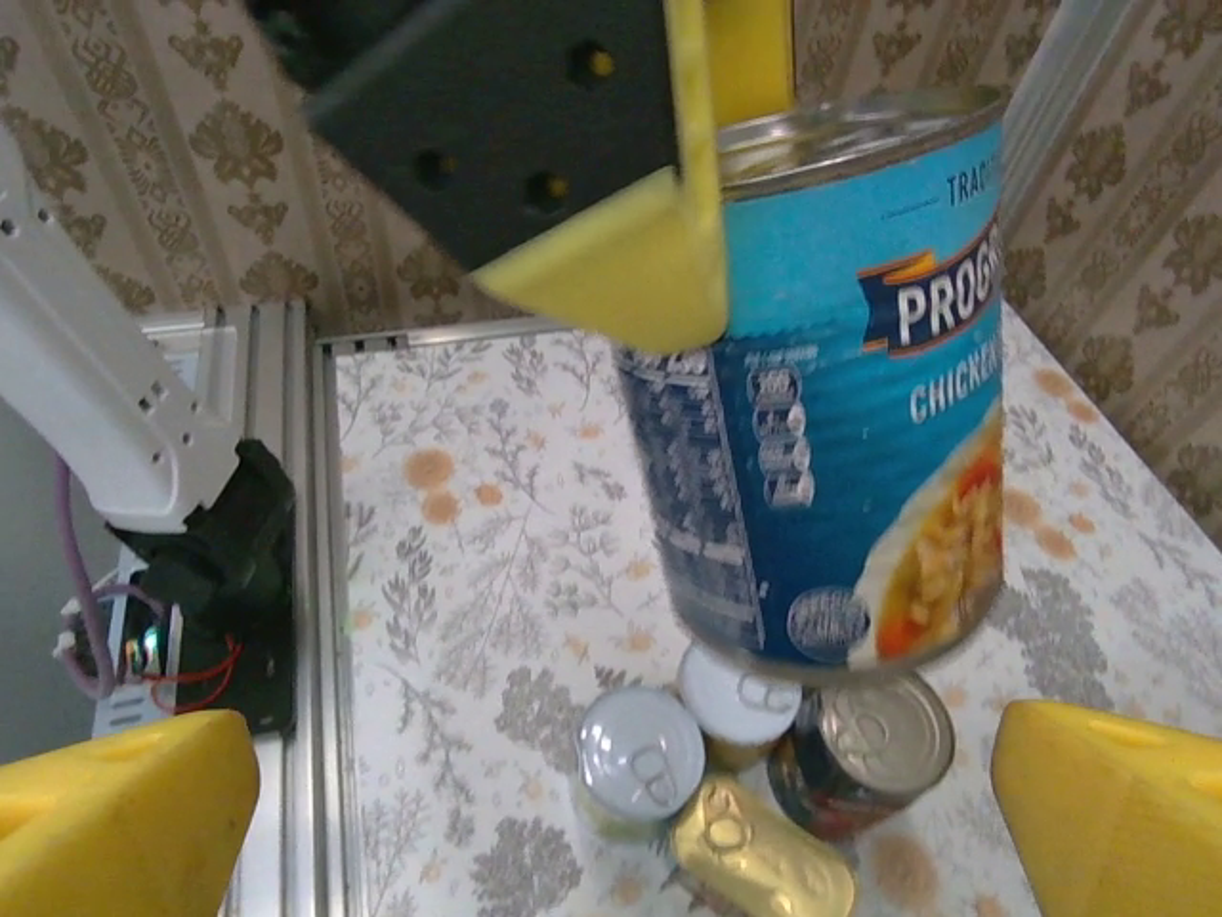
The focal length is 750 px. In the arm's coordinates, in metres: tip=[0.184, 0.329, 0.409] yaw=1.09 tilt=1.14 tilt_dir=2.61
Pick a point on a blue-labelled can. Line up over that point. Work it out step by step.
Blue-labelled can: at (821, 447)
Going straight down, the gripper lands: below the image
Error right in the image ~ 0.038 m
Error up in the image ~ 0.056 m
Image right, in the arm's axes = (cos(yaw), sin(yaw)) = (cos(1.09), sin(1.09)) = (0.462, 0.887)
Image up, in the arm's axes = (-sin(yaw), cos(yaw)) = (-0.887, 0.462)
Move = error right * image right + error up * image up = 0.038 * (0.462, 0.887) + 0.056 * (-0.887, 0.462) = (-0.032, 0.060) m
New position = tip + move = (0.184, 0.329) + (-0.032, 0.060) = (0.152, 0.389) m
Distance to move = sqrt((-0.032)**2 + 0.060**2) = 0.068 m
Lined up to begin with (within 0.02 m)? 0.068 >= 0.02, so no
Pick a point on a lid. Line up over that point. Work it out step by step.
Lid: at (638, 740)
Going straight down, the gripper lands: below the image
Error right in the image ~ 0.046 m
Error up in the image ~ 0.117 m
Image right, in the arm's axes = (cos(yaw), sin(yaw)) = (cos(1.09), sin(1.09)) = (0.462, 0.887)
Image up, in the arm's axes = (-sin(yaw), cos(yaw)) = (-0.887, 0.462)
Move = error right * image right + error up * image up = 0.046 * (0.462, 0.887) + 0.117 * (-0.887, 0.462) = (-0.083, 0.095) m
New position = tip + move = (0.184, 0.329) + (-0.083, 0.095) = (0.101, 0.424) m
Distance to move = sqrt((-0.083)**2 + 0.095**2) = 0.126 m
Lined up to begin with (within 0.02 m)? 0.126 >= 0.02, so no
